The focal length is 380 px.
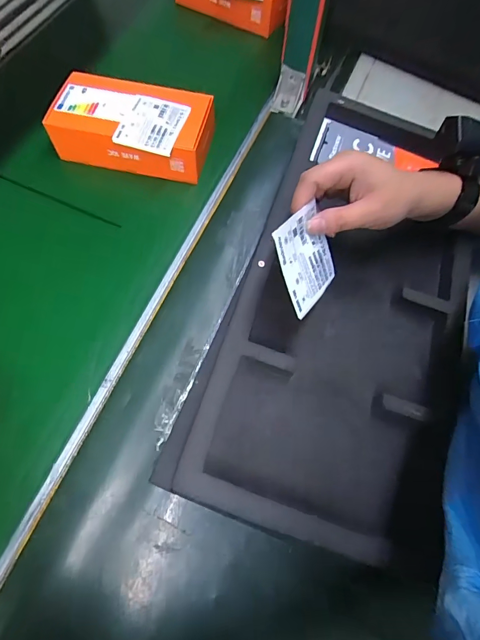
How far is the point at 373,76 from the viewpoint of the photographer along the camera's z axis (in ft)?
1.901

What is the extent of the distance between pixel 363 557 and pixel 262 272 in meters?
0.252

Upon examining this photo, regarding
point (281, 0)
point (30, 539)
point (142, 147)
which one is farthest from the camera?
point (281, 0)

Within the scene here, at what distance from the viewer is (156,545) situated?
0.332 m

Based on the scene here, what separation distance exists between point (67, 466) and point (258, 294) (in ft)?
0.787

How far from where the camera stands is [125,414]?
0.373 meters

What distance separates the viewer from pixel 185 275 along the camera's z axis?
437mm

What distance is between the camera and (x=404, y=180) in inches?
12.92

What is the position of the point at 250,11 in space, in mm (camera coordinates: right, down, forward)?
(17, -489, 598)

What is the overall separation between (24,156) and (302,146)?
36.2 centimetres

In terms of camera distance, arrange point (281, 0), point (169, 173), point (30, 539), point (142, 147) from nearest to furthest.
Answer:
point (30, 539), point (142, 147), point (169, 173), point (281, 0)

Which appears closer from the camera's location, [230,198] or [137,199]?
[230,198]

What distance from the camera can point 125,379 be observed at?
0.387 meters

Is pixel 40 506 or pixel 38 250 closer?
pixel 40 506

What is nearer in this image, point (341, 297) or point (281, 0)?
point (341, 297)

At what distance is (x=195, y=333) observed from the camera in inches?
16.15

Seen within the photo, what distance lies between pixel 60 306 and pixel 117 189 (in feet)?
0.609

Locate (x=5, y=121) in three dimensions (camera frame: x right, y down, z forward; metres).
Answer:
(-0.428, -0.361, 0.687)

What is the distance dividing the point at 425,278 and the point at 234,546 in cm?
32.9

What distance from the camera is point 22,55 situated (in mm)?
574

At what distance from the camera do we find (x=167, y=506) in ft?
1.134

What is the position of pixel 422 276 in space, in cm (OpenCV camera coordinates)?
(19.7, -4.6, 40.7)

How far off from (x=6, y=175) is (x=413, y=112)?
0.604 metres
